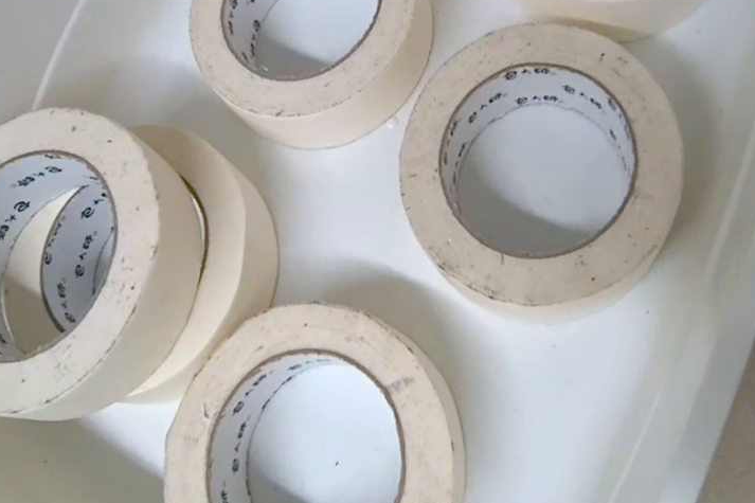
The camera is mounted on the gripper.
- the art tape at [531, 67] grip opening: 115 mm
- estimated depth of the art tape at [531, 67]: 308 mm
